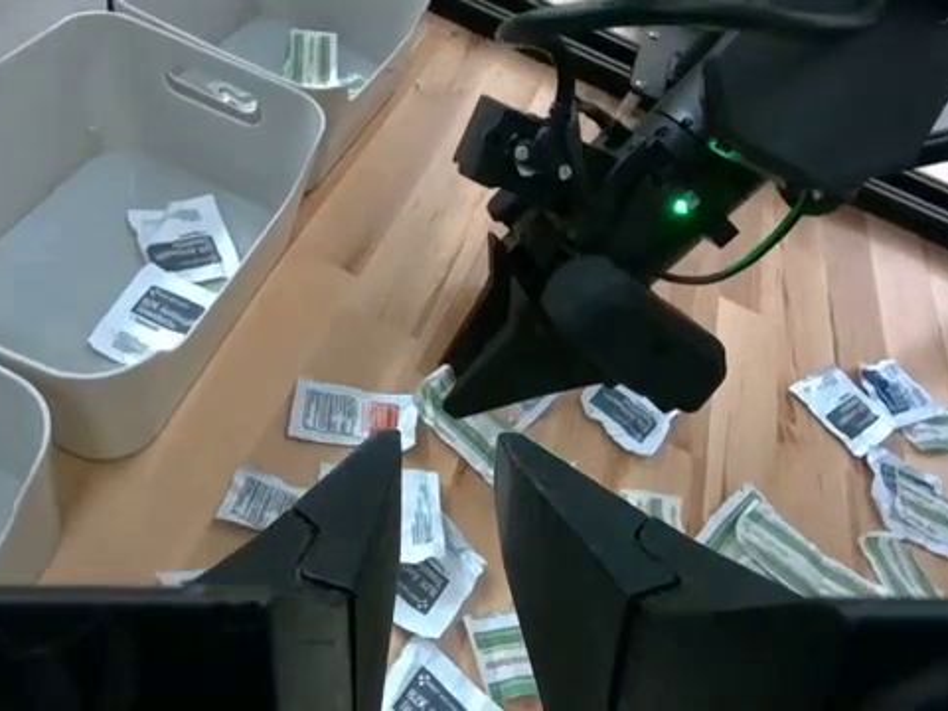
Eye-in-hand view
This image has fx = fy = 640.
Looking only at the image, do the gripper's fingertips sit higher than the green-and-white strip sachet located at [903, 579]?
yes
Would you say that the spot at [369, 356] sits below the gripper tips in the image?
no
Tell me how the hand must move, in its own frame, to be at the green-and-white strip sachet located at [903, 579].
right by 26.2 cm, down by 17.2 cm, forward by 18.5 cm
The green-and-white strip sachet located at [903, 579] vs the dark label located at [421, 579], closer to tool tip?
the dark label
